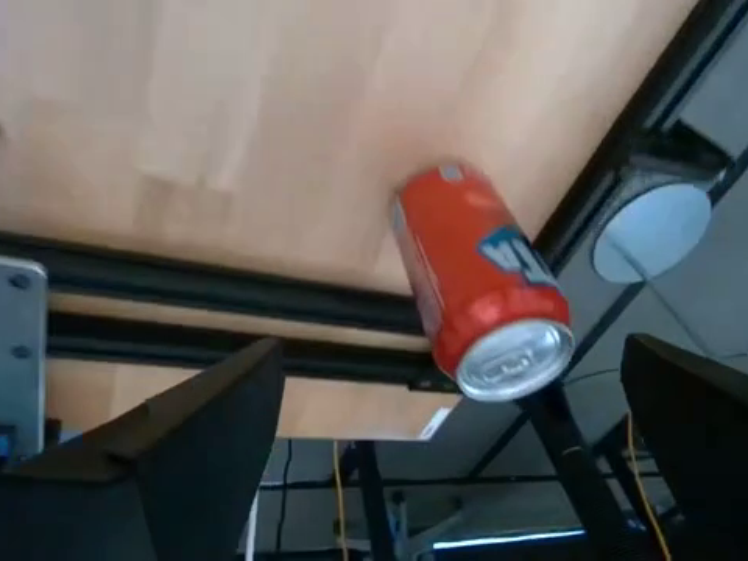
The red can is on the left or the right of the end effector?
1. right 2. left
1.
how far do I still have to push forward to be even with the red can
1. 0.199 m 2. 0.343 m 3. 0.115 m 4. 0.067 m
3.
